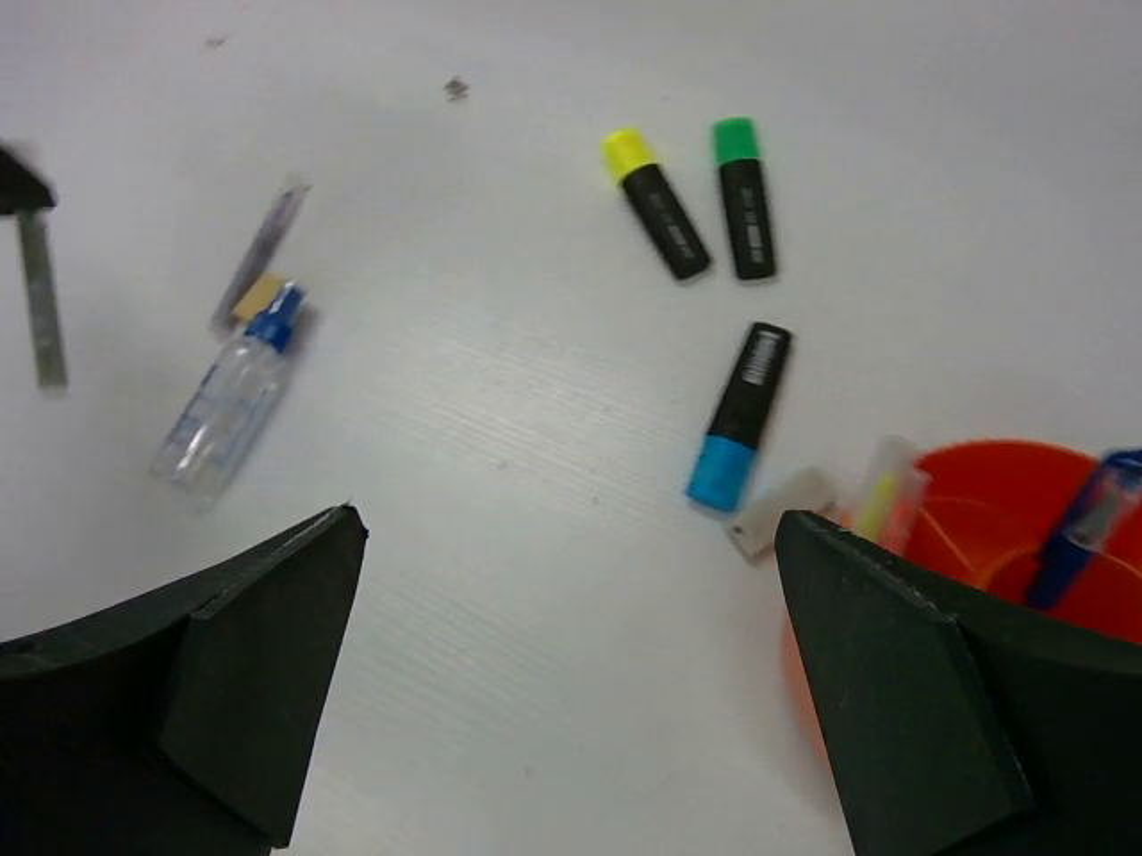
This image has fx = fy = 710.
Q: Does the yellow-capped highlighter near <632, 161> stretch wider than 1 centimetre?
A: Yes.
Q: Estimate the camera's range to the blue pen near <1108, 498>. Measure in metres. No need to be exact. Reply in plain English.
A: Looking through the camera, the blue pen near <1108, 498> is about 0.19 metres away.
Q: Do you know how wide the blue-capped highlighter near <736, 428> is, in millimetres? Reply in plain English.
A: The breadth of the blue-capped highlighter near <736, 428> is about 25 millimetres.
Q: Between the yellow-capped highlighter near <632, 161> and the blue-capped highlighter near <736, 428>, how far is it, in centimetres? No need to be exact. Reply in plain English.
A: The yellow-capped highlighter near <632, 161> lies at a distance from the blue-capped highlighter near <736, 428> of about 18 centimetres.
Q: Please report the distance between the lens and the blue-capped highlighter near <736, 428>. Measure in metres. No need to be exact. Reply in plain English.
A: In camera coordinates, the blue-capped highlighter near <736, 428> has a depth of 0.35 metres.
